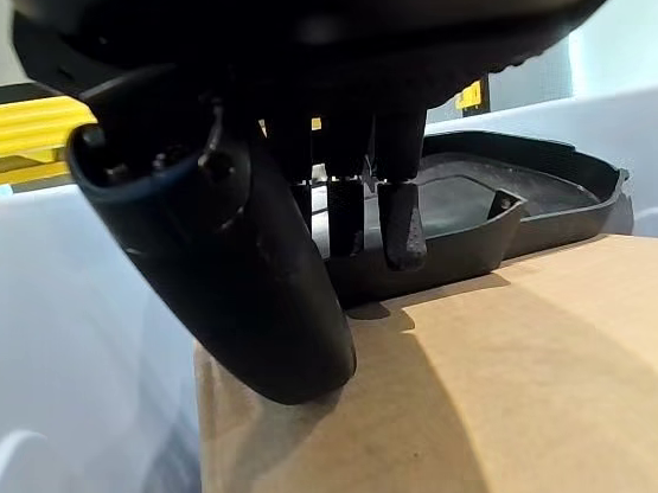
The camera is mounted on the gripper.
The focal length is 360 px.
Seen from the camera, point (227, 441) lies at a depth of 102 mm.
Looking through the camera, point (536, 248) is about 164 mm away.
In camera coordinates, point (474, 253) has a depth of 145 mm.
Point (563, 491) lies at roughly 79 mm from the camera.
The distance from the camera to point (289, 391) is 95 mm.
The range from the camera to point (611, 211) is 173 mm.
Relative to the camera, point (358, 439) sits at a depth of 94 mm.
